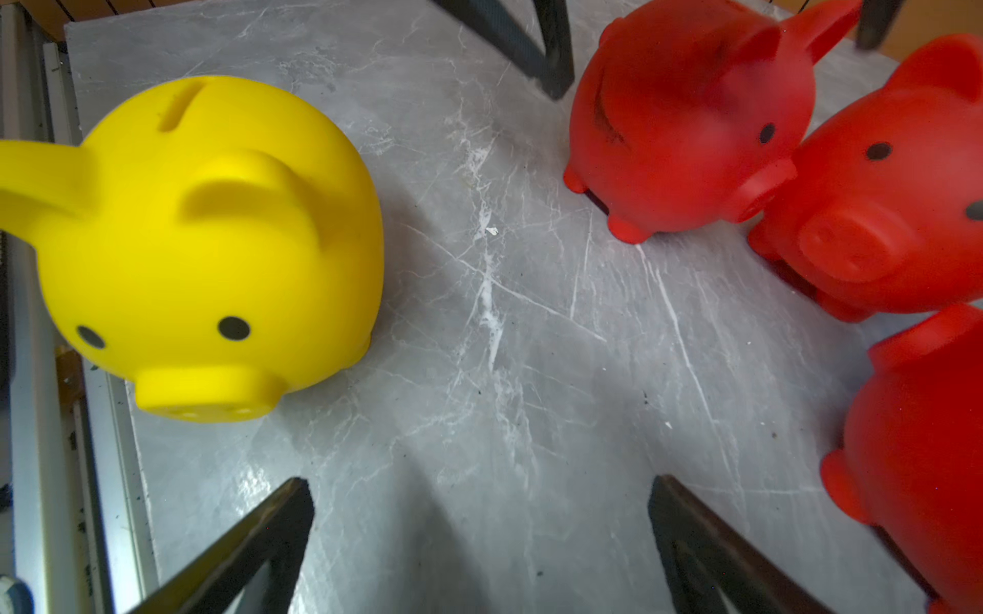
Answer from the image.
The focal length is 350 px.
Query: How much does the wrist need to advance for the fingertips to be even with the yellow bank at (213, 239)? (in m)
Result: 0.023 m
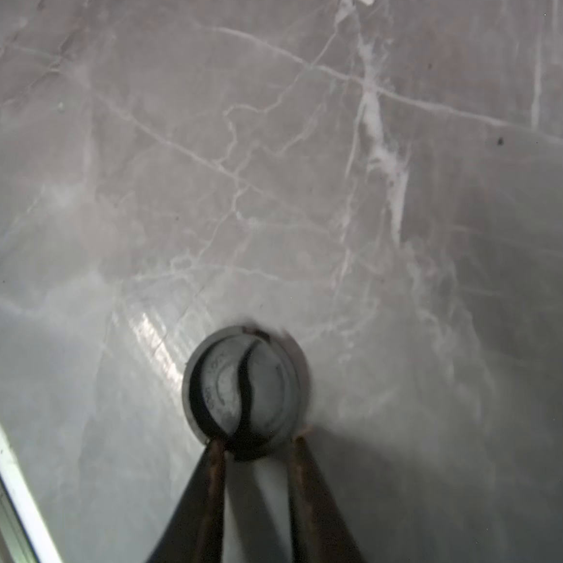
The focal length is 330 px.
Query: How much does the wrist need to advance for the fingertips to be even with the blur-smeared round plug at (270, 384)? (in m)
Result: 0.013 m
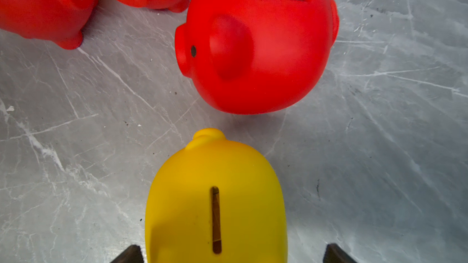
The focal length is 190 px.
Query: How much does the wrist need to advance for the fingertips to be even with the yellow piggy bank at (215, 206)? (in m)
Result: 0.012 m
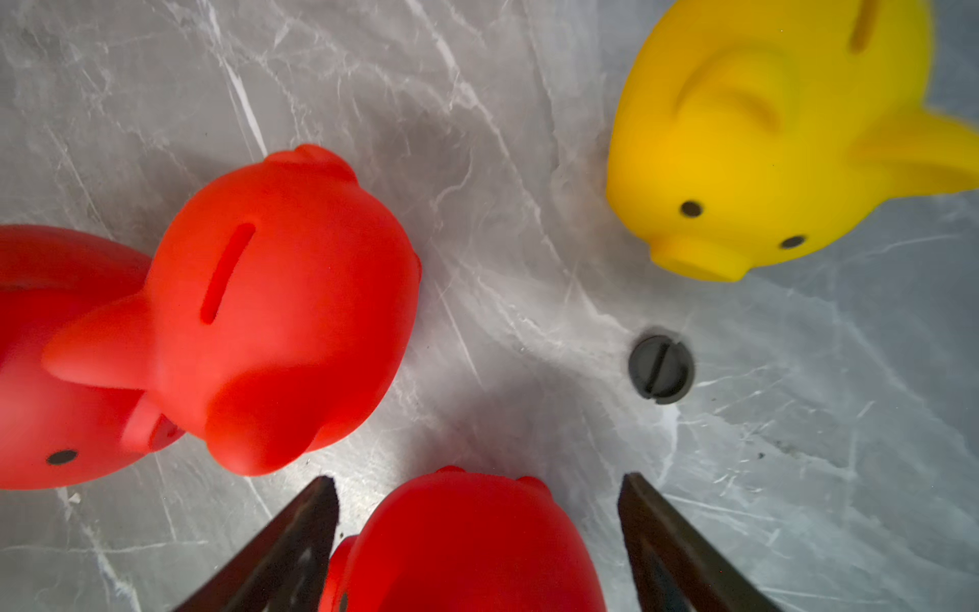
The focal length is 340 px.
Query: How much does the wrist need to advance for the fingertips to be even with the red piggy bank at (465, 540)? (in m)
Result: 0.013 m
